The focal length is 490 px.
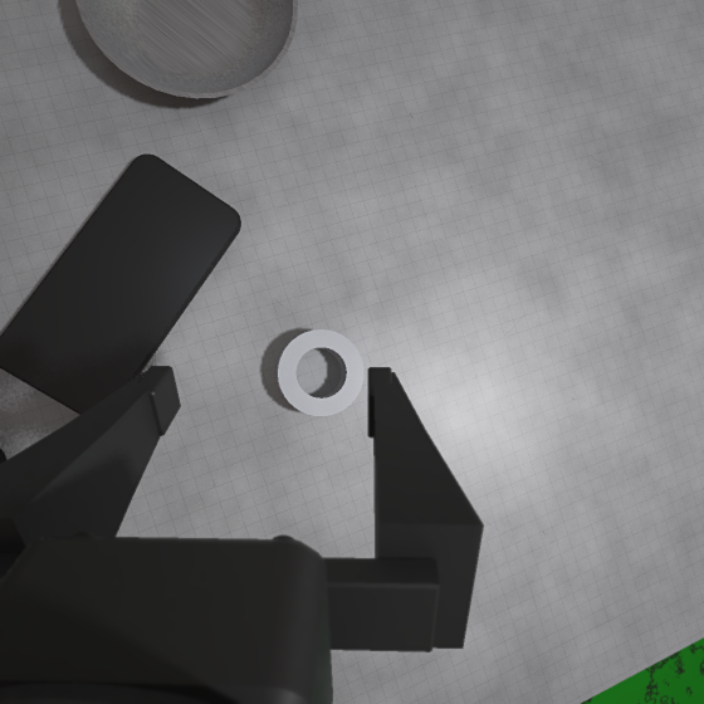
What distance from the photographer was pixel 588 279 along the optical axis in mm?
369

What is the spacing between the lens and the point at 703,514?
1.242ft

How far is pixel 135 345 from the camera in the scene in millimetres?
296

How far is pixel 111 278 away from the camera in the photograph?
0.969 ft

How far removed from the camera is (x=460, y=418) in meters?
0.34

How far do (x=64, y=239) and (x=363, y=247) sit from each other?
0.615 feet

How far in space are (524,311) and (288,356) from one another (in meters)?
0.18

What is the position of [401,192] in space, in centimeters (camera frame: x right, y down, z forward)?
(3.5, -11.2, 34.3)

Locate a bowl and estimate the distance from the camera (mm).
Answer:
(192, 42), 316 mm

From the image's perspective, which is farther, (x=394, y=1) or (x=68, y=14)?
(x=394, y=1)

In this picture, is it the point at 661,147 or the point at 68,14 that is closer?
the point at 68,14

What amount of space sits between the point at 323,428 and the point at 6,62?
0.30 metres

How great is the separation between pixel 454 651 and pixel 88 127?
1.373ft

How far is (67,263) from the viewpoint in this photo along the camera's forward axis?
291 millimetres

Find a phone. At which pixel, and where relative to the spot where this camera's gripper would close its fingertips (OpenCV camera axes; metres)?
(118, 286), offset (-0.115, -0.051, 0.137)

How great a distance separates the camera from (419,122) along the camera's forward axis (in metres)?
0.35

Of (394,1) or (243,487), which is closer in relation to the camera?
(243,487)

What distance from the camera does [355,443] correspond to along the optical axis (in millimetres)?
328

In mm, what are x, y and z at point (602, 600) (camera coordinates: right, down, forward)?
(184, 182, 358)
